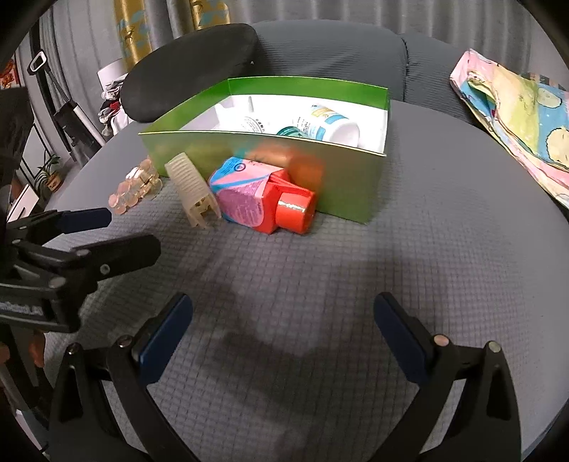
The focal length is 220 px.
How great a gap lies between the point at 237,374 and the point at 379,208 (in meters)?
0.180

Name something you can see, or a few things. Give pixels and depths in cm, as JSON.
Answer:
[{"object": "grey quilted cushion", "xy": [409, 270], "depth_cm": 14.9}, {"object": "green box", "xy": [341, 178], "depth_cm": 15.2}, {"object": "red cap", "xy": [295, 211], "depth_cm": 15.2}]

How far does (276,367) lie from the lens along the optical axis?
11.6cm

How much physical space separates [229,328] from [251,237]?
78mm

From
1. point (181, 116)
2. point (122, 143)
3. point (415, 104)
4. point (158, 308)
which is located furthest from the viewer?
point (415, 104)

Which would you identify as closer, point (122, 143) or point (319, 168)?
point (319, 168)

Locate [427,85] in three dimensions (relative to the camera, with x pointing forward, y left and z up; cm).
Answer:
(35.7, -34.5, 36.0)

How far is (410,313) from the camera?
0.420 ft

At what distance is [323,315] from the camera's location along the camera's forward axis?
0.446ft

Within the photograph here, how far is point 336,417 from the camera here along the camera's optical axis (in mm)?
93

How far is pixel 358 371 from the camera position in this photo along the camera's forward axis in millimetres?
110

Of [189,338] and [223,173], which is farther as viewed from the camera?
[223,173]

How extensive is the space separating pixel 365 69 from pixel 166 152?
483 millimetres

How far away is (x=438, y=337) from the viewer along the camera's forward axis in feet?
0.206

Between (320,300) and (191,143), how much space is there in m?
0.179

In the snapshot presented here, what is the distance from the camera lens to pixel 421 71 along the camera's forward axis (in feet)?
1.121

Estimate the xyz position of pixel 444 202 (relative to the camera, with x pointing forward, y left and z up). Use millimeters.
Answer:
(190, -172, 33)

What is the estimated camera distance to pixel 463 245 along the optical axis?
0.514ft
